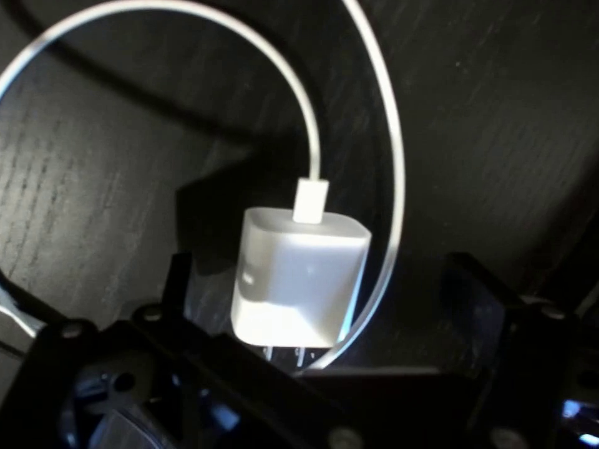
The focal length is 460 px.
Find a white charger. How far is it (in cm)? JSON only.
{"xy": [305, 244], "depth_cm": 14.7}
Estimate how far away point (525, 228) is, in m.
0.190
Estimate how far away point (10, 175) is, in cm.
15.8
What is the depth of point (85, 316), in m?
0.179
